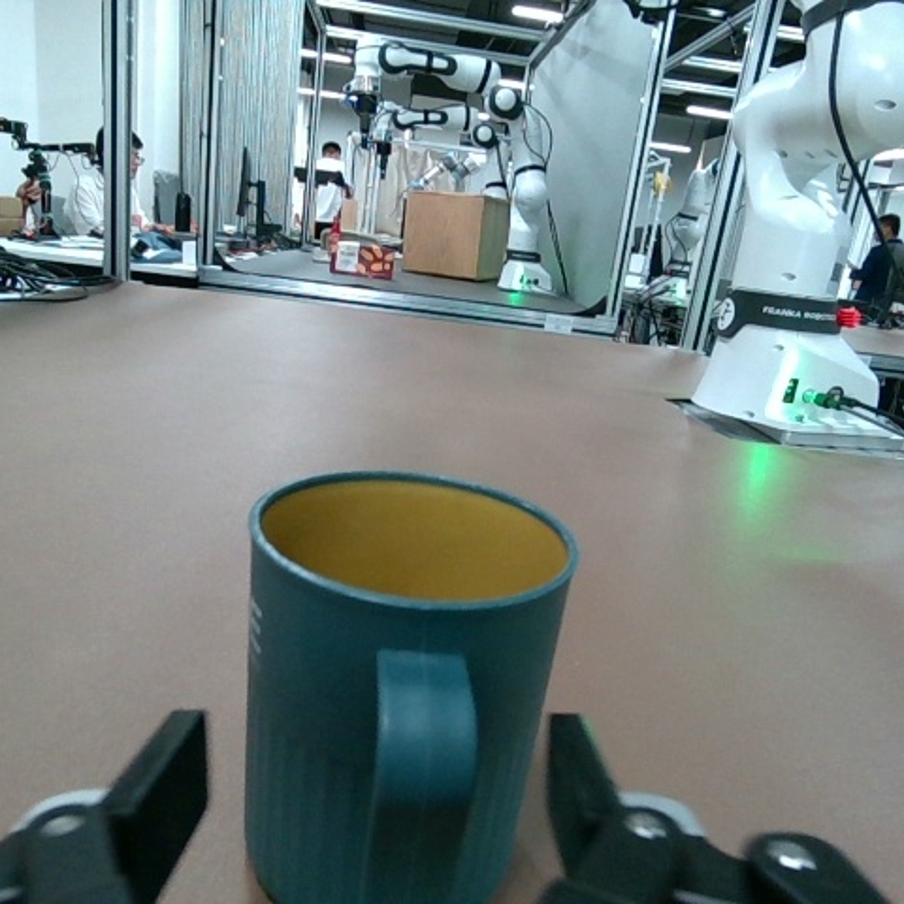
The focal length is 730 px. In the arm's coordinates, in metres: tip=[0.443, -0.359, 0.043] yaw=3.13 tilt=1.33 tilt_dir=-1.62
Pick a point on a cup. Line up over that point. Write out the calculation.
Cup: pixel (403, 688)
Spot straight below the gripper: below the picture
Gap right in the picture ≈ 0.003 m
Gap up in the picture ≈ -0.019 m, after correcting for the viewing angle (in raw pixels, the point is above the landing spot)
Picture right, in the arm's axes = (cos(yaw), sin(yaw)) = (cos(3.13), sin(3.13)) = (-1.000, 0.012)
Picture up, in the arm's axes = (-sin(yaw), cos(yaw)) = (-0.012, -1.000)
Move = gap right × picture right + gap up × picture up = 0.003 × (-1.000, 0.012) + (-0.019) × (-0.012, -1.000) = (-0.003, 0.019) m
Target = tip + move = (0.443, -0.359) + (-0.003, 0.019) = (0.440, -0.340) m
Distance to move = √((-0.003)² + 0.019²) = 0.019 m
Lined up to begin with (within 0.02 m)? 0.019 < 0.02, so yes
